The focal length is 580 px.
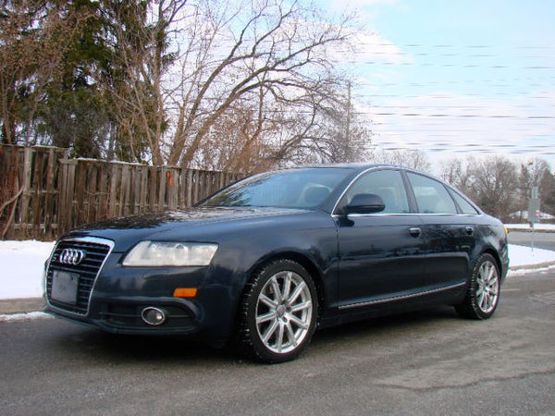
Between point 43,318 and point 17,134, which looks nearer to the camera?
point 43,318

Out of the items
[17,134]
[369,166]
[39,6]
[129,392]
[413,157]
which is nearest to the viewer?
[129,392]

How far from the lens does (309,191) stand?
16.8 feet

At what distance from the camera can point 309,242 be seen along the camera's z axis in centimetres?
440

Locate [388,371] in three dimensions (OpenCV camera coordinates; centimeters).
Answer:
(80, 118, 416)

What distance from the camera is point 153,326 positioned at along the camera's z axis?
150 inches

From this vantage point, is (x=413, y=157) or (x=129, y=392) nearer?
(x=129, y=392)

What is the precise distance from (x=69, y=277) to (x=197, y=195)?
968 cm

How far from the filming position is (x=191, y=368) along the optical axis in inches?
160

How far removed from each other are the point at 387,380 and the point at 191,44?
14.1 m

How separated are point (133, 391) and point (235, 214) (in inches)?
60.4

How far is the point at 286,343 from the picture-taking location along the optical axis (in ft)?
14.1

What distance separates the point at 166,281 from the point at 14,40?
42.5 ft

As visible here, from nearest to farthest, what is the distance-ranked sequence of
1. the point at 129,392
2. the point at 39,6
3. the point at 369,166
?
the point at 129,392 < the point at 369,166 < the point at 39,6

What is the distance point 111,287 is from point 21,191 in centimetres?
765

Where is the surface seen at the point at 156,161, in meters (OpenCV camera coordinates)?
(-3.58, -1.39, 17.11)

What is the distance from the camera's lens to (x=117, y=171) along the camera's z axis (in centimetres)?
1180

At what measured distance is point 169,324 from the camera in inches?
150

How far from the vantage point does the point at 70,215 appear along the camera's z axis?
11.0 meters

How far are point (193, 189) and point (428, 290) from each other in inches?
353

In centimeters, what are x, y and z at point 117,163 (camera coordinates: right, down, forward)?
(-326, -92, 1179)

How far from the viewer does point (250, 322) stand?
3.99 meters
